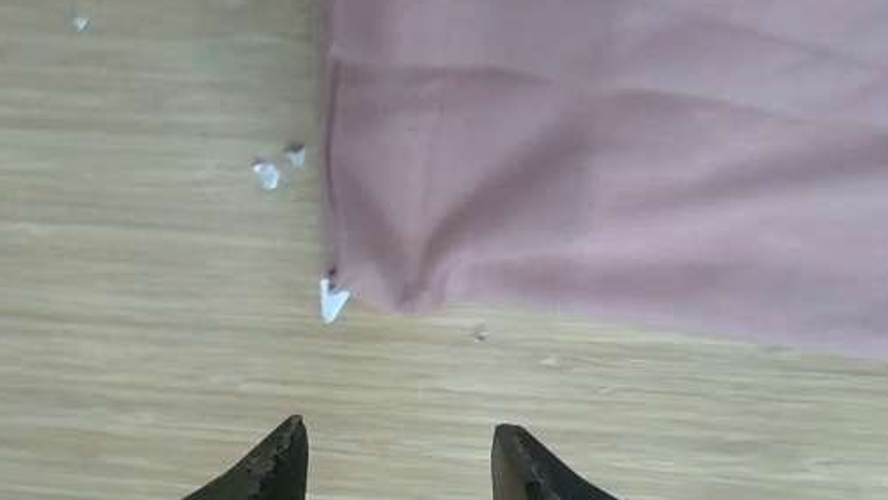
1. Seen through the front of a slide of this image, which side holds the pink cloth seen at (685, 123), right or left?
right
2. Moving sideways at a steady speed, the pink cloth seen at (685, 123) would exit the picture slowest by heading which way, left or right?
left
